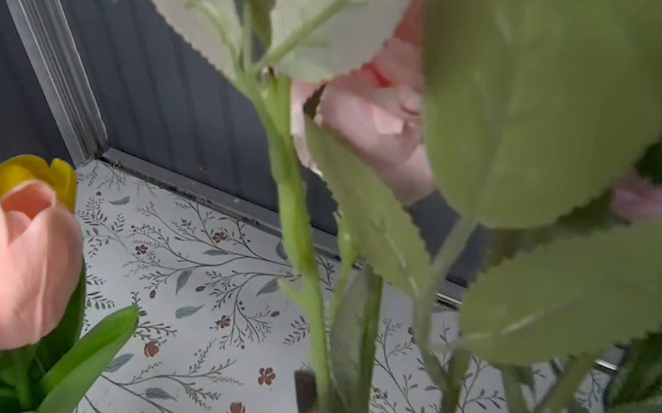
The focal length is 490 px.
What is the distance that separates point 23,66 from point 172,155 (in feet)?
0.691

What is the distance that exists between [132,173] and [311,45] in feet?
2.050

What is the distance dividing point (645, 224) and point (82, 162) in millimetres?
711

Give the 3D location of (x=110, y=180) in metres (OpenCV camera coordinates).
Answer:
(-0.306, -0.034, 0.628)

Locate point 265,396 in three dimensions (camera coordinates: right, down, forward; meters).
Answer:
(-0.062, 0.157, 0.430)

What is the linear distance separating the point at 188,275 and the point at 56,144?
0.295 m

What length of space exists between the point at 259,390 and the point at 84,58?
0.432 m

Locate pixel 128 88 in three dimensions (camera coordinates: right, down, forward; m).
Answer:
(-0.252, -0.136, 0.565)

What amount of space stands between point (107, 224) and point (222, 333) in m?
0.220

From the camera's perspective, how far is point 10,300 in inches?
4.72

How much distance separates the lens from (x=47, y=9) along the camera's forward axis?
52.3cm

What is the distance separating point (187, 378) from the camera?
438mm

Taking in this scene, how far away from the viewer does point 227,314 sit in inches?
19.18

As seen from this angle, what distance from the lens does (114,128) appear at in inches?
24.89

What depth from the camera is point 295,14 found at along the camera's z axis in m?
0.073

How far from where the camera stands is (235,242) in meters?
0.553

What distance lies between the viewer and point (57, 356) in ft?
0.577

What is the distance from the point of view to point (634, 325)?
3.91 inches
